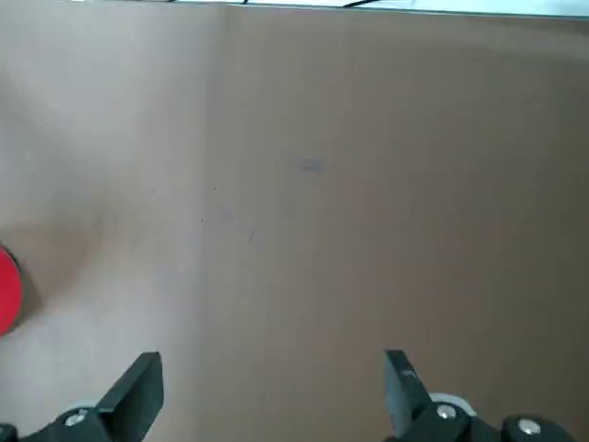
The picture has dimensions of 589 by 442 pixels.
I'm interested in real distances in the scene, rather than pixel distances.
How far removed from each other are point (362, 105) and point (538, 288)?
0.425 metres

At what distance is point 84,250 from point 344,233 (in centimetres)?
43.3

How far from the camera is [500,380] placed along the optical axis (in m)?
0.632

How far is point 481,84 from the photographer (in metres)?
0.628

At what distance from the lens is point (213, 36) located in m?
0.627

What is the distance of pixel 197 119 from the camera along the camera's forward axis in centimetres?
62.8

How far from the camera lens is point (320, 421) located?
0.633 meters

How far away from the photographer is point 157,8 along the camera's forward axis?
62.6cm

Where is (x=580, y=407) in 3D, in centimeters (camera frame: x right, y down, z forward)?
(48.1, 31.3, 63.2)

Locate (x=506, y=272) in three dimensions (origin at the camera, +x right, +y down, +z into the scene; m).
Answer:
(0.356, 0.086, 0.631)

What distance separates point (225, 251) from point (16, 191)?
0.361 m

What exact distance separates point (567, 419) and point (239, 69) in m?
0.803

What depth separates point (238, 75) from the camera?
24.69 inches

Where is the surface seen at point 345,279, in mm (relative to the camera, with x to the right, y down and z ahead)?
(85, 96, 631)

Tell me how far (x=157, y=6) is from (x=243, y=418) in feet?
2.295

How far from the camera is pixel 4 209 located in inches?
24.76

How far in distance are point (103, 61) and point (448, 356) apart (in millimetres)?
755

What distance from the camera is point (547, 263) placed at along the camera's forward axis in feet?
2.069
